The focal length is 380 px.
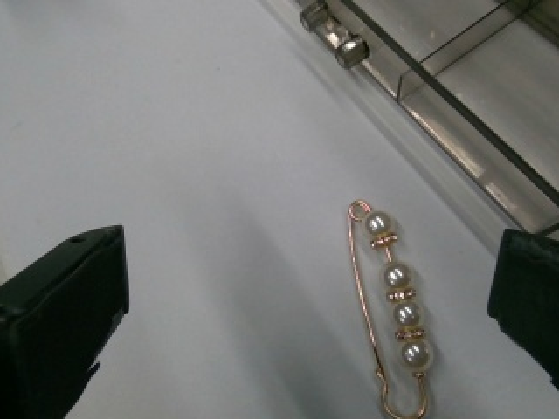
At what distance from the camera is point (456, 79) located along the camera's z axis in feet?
0.519

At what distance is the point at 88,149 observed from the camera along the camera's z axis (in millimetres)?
179

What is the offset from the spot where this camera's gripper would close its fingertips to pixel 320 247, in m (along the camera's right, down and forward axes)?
(0.010, 0.008, 0.033)

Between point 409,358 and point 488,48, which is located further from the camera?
point 488,48

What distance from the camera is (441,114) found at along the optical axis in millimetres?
151

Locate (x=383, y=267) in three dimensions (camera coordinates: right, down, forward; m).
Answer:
(0.037, 0.021, 0.137)

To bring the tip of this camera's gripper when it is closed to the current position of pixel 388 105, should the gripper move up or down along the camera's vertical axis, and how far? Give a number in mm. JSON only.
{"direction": "up", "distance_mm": 50}

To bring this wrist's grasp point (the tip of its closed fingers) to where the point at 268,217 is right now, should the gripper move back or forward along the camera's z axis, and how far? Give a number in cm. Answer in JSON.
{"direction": "forward", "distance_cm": 4.1}

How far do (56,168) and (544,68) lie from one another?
0.710ft

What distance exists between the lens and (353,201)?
0.485 ft

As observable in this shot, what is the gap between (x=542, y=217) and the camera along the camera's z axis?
0.412 ft

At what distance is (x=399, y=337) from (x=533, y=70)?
0.119 meters

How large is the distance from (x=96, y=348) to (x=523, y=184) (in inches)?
5.27

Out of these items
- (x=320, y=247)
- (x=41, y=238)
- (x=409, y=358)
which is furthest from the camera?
(x=41, y=238)

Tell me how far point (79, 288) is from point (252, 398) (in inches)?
3.51

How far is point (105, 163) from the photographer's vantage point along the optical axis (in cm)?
17.5

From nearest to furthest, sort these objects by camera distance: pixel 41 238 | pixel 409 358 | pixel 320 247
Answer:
1. pixel 409 358
2. pixel 320 247
3. pixel 41 238

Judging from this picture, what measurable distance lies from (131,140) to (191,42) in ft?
0.193

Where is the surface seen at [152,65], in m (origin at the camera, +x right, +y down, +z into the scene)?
(-0.064, -0.072, 0.189)

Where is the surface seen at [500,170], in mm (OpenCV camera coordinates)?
(80, -14, 139)

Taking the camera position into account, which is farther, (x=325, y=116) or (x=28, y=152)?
(x=28, y=152)

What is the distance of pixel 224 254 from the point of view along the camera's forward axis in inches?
5.96

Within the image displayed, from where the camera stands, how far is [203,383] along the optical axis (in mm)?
137

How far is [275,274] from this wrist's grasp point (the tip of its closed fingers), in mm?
38

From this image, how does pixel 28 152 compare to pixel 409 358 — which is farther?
pixel 28 152

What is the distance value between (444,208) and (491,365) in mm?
55

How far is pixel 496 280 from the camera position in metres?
0.083
